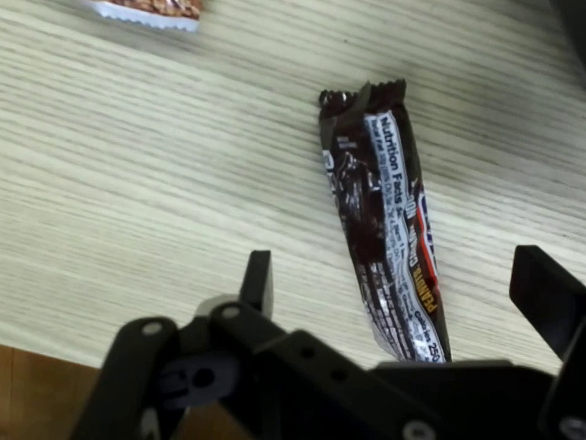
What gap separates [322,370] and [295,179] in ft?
0.366

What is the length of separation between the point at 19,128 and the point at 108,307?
88 millimetres

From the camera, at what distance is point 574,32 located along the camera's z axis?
12.5 cm

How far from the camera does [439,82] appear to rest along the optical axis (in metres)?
0.166

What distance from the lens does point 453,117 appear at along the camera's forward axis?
17.1 cm

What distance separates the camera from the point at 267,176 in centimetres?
18.6

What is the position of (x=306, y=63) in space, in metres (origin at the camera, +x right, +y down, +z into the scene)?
(0.005, -0.059, 0.167)

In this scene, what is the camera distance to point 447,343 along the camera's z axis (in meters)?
0.185

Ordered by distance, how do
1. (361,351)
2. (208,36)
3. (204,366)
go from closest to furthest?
(204,366)
(208,36)
(361,351)

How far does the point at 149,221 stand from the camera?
0.649 ft

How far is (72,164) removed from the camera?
7.45 inches

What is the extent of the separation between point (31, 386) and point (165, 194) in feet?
4.392

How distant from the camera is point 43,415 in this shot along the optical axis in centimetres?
130.1

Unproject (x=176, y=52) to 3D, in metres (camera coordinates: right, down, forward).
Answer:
(-0.044, -0.063, 0.168)

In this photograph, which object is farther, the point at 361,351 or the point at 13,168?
the point at 361,351

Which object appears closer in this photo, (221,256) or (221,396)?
(221,396)

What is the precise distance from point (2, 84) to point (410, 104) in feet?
0.522

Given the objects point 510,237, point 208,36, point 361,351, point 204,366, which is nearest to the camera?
point 204,366

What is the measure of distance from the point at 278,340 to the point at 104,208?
5.16 inches

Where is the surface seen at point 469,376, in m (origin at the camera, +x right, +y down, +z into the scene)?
(0.036, 0.032, 0.089)

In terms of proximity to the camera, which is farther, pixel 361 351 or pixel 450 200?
pixel 361 351

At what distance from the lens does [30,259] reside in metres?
0.209

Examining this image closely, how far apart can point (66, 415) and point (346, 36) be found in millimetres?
1450
